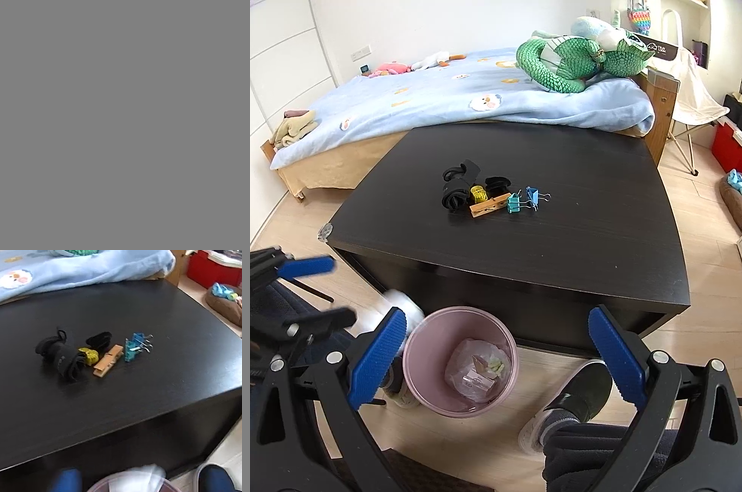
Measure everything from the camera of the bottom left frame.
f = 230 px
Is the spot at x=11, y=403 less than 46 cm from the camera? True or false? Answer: True.
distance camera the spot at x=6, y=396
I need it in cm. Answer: 26.6
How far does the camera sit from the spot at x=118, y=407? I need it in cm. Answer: 26.2
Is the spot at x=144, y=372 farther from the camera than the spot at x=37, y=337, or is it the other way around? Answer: spot at x=37, y=337
